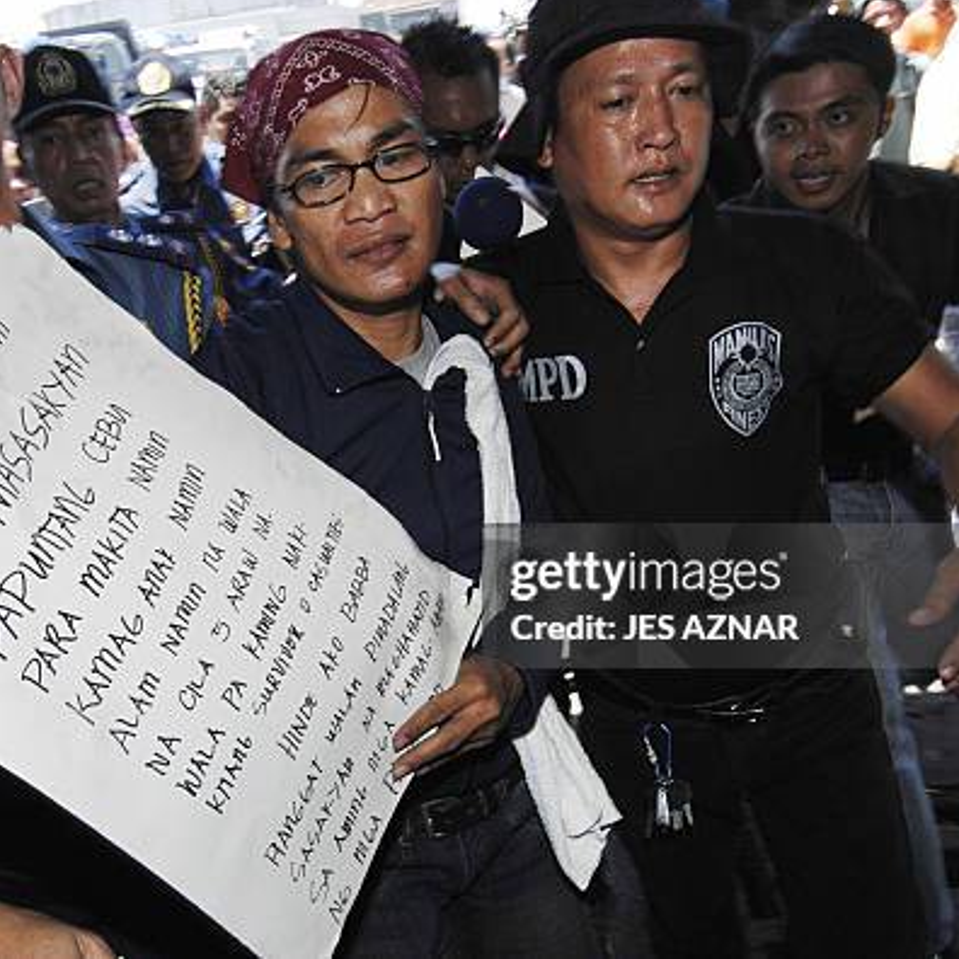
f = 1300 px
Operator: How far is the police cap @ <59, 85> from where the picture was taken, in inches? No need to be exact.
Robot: 99 in
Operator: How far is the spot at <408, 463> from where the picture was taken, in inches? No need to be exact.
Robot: 48 in
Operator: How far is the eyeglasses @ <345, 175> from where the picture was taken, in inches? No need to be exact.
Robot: 47 in
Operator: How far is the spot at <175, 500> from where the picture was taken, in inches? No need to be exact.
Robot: 39 in
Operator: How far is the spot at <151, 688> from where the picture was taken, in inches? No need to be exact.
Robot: 36 in
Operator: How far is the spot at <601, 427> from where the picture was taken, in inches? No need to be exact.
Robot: 53 in
